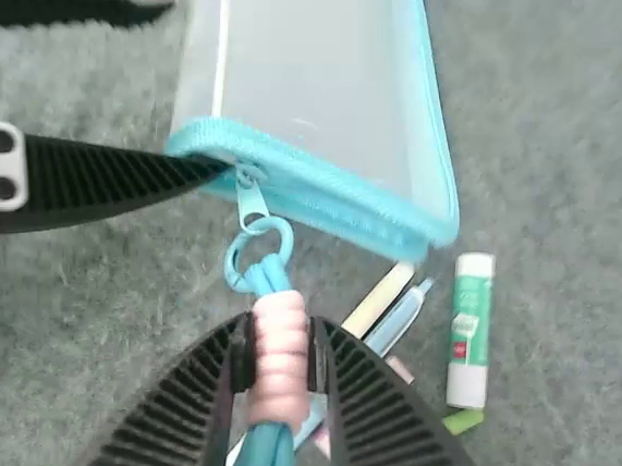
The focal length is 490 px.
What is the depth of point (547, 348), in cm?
28.5
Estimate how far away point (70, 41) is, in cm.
26.7
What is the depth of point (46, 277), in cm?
24.6
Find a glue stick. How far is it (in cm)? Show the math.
Position in the image: (468, 366)
Opposite edges: (465, 408), (475, 252)
Span in the image = sqrt((475 - 465)**2 + (408 - 252)**2) = 156 px
Actual span ~ 8.3 cm
Distance from the camera = focal length * actual span / span in the image = 490 * 8.3 / 156 = 26.1 cm
